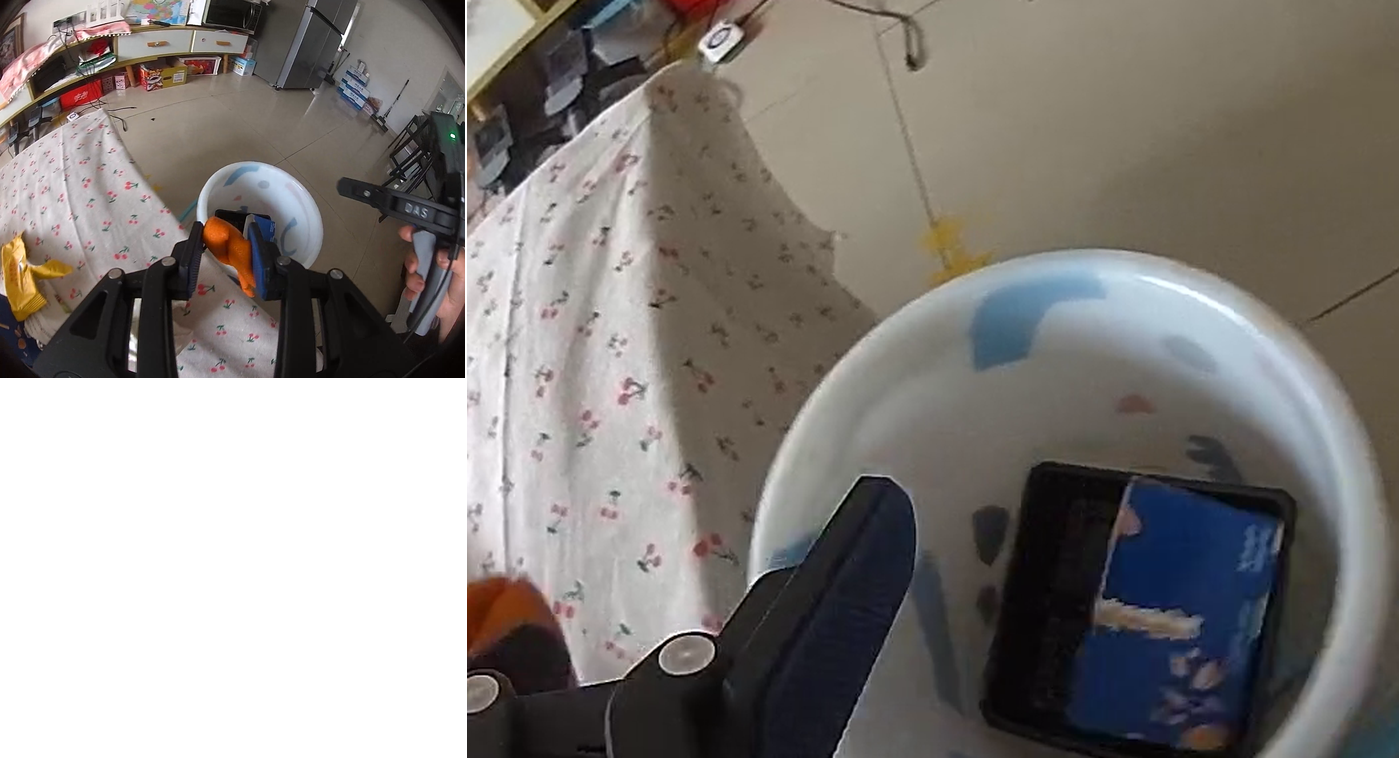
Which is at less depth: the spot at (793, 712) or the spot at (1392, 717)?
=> The spot at (793, 712)
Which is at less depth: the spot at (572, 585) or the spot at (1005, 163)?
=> The spot at (572, 585)
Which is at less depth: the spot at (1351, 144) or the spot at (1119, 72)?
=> The spot at (1351, 144)
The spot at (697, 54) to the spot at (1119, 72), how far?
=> 69.1 centimeters
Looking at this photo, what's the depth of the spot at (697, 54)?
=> 110.4 centimeters
